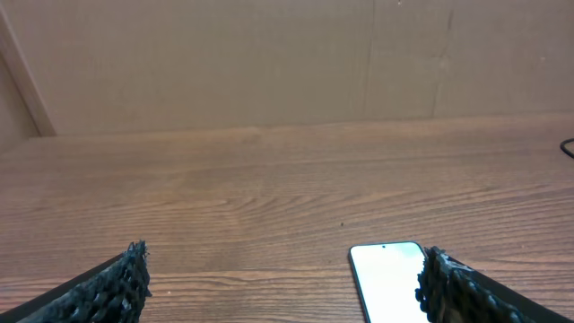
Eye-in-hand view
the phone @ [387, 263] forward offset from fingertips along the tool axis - 14.6cm
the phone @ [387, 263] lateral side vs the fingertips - right
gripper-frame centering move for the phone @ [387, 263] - right: 10.1cm, down: 14.6cm
